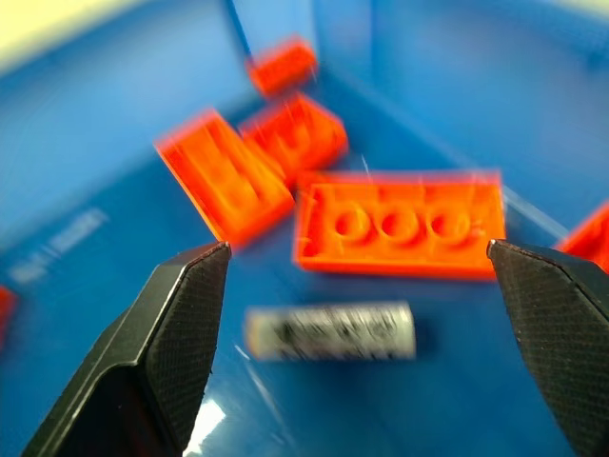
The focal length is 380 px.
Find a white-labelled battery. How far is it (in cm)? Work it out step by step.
Position in the image: (349, 330)
Edges: (246, 333), (414, 329)
Size in the image = sqrt((414 - 246)**2 + (333 - 329)**2) = 168 px
Actual size ~ 5.3 cm
Distance from the camera = focal length * actual size / size in the image = 380 * 5.3 / 168 = 12.0 cm
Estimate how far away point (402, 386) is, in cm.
10.9
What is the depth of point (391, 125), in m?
0.164
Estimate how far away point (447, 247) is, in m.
0.120
